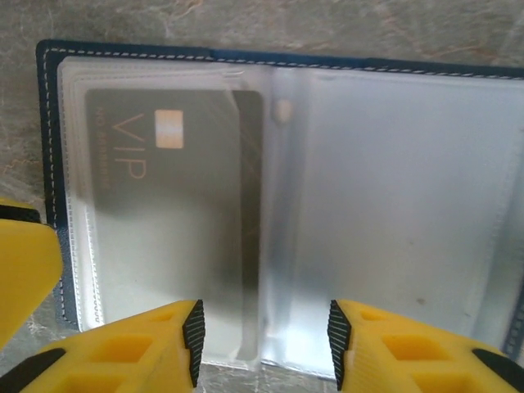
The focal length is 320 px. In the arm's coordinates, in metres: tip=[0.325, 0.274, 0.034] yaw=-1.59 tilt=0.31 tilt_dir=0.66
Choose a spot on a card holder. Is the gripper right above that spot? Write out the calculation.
Card holder: pixel (48, 122)
Going straight down, the gripper lands at: (276, 286)
Offset right in the picture ~ -0.080 m
Offset up in the picture ~ 0.055 m
Picture right, in the arm's axes = (cos(yaw), sin(yaw)) = (cos(-1.59), sin(-1.59)) = (-0.019, -1.000)
Picture up, in the arm's axes = (-sin(yaw), cos(yaw)) = (1.000, -0.019)
Move = offset right * picture right + offset up * picture up = -0.080 * (-0.019, -1.000) + 0.055 * (1.000, -0.019) = (0.057, 0.079) m
Goal = tip + move = (0.325, 0.274) + (0.057, 0.079) = (0.382, 0.353) m
Distance to move = sqrt(0.057**2 + 0.079**2) = 0.097 m
Lined up (within 0.02 m)? 0.097 >= 0.02, so no
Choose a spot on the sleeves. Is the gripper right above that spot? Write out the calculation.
Sleeves: pixel (394, 205)
Going straight down, the gripper lands at: (276, 286)
Offset right in the picture ~ 0.035 m
Offset up in the picture ~ 0.031 m
Picture right, in the arm's axes = (cos(yaw), sin(yaw)) = (cos(-1.59), sin(-1.59)) = (-0.019, -1.000)
Picture up, in the arm's axes = (-sin(yaw), cos(yaw)) = (1.000, -0.019)
Move = offset right * picture right + offset up * picture up = 0.035 * (-0.019, -1.000) + 0.031 * (1.000, -0.019) = (0.030, -0.036) m
Goal = tip + move = (0.325, 0.274) + (0.030, -0.036) = (0.355, 0.238) m
Distance to move = sqrt(0.030**2 + (-0.036)**2) = 0.047 m
Lined up (within 0.02 m)? 0.047 >= 0.02, so no
